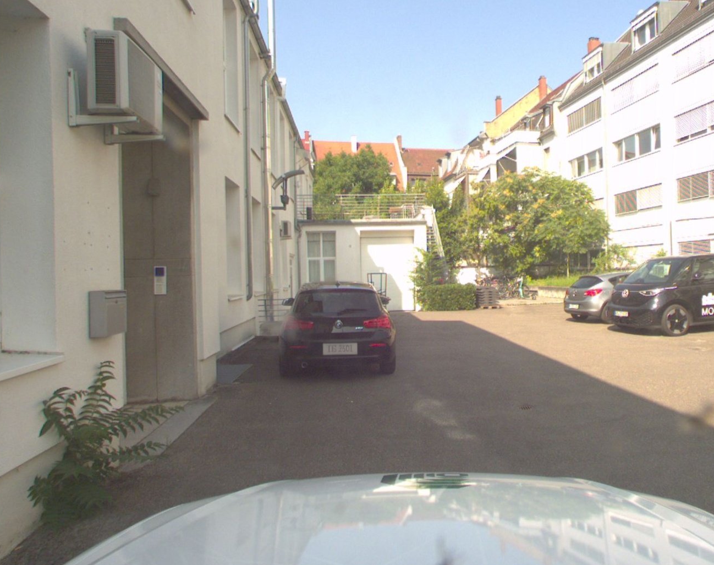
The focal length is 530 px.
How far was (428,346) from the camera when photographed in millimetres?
11079

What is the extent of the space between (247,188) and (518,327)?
7.79 metres

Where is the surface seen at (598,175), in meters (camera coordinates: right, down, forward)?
(14.91, -6.49, 31.14)

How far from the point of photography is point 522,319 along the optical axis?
16.6 meters

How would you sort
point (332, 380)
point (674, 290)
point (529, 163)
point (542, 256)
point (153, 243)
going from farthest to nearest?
point (529, 163) → point (542, 256) → point (674, 290) → point (332, 380) → point (153, 243)

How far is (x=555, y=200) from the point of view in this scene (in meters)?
30.2

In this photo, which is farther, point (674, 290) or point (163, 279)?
point (674, 290)

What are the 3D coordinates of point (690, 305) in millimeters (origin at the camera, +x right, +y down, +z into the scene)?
(7792, 544, 11640)

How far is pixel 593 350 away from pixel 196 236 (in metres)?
7.39

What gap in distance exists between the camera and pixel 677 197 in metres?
24.5

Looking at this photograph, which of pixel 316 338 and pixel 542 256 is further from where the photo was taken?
pixel 542 256

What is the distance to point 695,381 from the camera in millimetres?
6760

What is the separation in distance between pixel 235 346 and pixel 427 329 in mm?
5233

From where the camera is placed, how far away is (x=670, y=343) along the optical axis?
1054 cm

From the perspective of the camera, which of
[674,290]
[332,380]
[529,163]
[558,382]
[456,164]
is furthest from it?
[456,164]

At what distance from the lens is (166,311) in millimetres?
6766

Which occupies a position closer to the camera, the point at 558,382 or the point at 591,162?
the point at 558,382

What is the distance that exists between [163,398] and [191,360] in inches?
21.2

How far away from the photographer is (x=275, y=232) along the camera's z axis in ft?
58.0

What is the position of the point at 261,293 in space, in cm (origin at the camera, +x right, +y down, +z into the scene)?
(-246, 28, 1449)

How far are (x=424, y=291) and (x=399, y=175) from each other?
47.4m

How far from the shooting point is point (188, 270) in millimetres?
6832

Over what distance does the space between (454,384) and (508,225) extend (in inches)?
1050
